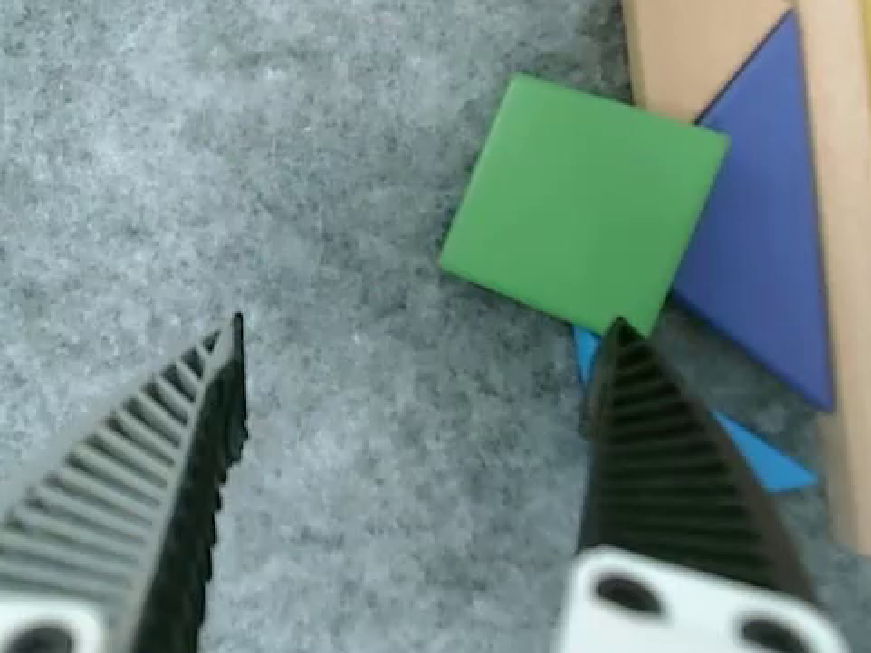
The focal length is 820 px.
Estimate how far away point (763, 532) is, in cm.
8.9
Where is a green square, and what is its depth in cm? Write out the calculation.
Pixel: (576, 219)
Opposite edges: (478, 159), (687, 245)
Apparent size = √((687 − 478)² + (245 − 159)²) = 226 px
Real size ≈ 3.4 cm
Distance from the camera = focal length × real size / apparent size = 820 × 3.4 / 226 = 12.3 cm
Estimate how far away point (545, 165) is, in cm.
13.1
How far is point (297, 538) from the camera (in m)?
0.15
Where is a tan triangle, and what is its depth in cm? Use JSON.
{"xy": [696, 11], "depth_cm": 13.5}
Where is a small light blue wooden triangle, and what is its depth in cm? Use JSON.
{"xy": [781, 476], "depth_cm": 13.6}
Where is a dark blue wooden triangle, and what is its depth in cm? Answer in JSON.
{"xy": [748, 277], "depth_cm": 13.4}
